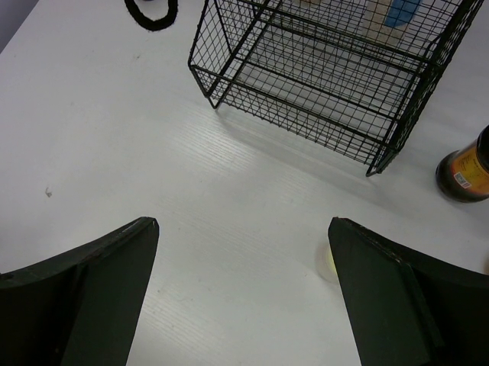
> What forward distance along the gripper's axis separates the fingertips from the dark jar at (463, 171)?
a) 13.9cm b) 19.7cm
a
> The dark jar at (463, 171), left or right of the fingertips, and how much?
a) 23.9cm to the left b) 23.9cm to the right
b
